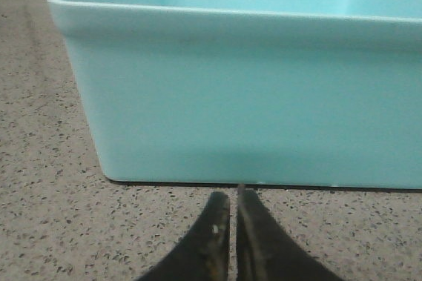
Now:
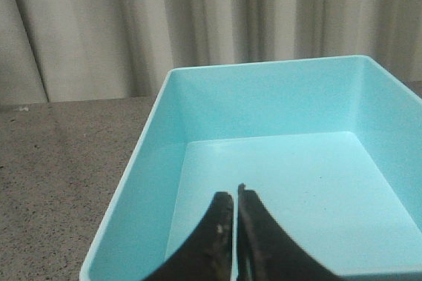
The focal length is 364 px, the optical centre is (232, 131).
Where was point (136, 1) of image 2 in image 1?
out of view
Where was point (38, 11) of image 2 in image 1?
out of view
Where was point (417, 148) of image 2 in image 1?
[407, 15]
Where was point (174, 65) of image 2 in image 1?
out of view
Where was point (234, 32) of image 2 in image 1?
out of view
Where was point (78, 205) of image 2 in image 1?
[46, 58]
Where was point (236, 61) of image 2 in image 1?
out of view
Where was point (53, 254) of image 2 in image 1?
[15, 88]
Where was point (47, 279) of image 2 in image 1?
[6, 103]
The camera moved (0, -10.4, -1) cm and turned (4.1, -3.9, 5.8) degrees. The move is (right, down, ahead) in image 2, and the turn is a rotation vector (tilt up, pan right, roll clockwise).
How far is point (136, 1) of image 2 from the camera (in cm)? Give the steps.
Same point in image 1: out of view, so can't triangulate
Depth ≈ 58.6 cm
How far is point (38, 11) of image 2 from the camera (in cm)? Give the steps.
Same point in image 1: out of view, so can't triangulate
Depth ≈ 57.1 cm
